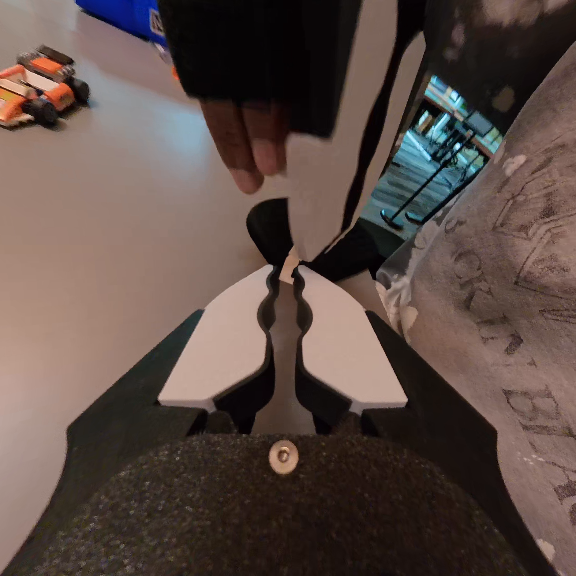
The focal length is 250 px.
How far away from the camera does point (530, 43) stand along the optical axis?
202 millimetres

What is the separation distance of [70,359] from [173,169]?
0.738ft

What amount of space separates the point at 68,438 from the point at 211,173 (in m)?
0.288

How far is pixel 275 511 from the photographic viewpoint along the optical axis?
0.139 ft

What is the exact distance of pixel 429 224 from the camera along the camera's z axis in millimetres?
323

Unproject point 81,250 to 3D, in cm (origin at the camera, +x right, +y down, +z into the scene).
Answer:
(-15.8, -3.0, 18.8)

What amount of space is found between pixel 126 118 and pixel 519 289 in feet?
1.450

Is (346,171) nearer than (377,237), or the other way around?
(346,171)

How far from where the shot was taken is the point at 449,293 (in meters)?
0.234

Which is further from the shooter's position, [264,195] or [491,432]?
[264,195]

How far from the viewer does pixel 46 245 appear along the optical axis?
7.03 inches

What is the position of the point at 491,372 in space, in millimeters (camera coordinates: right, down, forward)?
(163, 66, 198)

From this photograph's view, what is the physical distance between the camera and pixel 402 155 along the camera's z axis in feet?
11.581

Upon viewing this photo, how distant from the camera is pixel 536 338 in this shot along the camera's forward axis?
0.182m

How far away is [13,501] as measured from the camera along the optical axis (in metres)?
0.112

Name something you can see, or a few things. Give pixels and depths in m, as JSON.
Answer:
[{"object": "pale table", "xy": [121, 247], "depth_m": 0.203}, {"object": "blue box", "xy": [121, 12], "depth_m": 0.429}]

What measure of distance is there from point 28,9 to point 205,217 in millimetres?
447
